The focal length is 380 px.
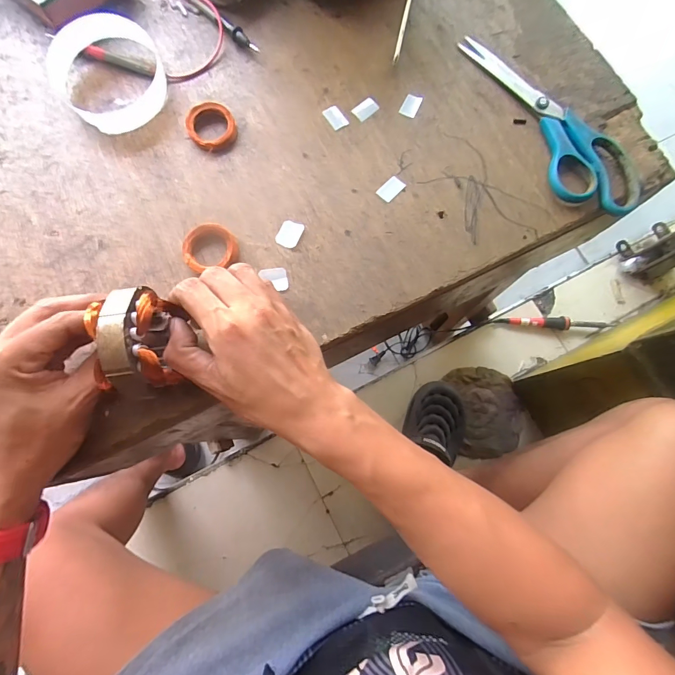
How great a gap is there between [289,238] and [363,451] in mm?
191

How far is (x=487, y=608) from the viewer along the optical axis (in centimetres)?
25.7

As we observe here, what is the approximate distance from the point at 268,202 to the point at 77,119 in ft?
0.674

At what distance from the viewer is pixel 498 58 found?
15.23 inches

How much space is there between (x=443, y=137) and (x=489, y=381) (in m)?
0.561

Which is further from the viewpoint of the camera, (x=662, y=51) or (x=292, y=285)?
(x=662, y=51)

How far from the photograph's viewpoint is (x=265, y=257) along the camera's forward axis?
0.333m

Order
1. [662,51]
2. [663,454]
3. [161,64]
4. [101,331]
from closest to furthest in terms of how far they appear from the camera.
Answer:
1. [101,331]
2. [663,454]
3. [161,64]
4. [662,51]

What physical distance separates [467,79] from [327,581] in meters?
0.560

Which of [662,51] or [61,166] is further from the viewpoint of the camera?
[662,51]

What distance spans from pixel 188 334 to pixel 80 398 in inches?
3.15

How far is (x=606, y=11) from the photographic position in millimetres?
1348

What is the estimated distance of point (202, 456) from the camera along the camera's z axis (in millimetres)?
909

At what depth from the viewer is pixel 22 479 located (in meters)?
0.242

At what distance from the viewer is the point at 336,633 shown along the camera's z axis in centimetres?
35.8

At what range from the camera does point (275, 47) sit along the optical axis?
1.264 ft

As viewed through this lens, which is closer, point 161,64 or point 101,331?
point 101,331

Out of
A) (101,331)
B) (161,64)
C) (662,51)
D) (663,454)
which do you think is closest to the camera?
(101,331)

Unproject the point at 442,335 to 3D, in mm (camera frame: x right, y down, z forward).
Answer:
(266, -6, 960)

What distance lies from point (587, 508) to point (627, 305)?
2.259 ft

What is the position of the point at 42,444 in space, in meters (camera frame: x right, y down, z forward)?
(-0.189, 0.069, 0.243)

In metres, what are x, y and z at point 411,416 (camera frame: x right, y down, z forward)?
(0.146, 0.154, 0.740)

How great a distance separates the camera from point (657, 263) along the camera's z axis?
32.35 inches
